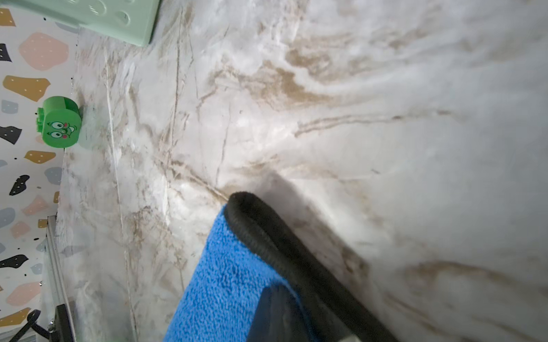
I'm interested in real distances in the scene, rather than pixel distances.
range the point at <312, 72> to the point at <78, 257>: 16 inches
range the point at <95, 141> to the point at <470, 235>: 14 inches
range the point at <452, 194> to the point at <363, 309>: 2 inches
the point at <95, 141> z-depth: 11 inches
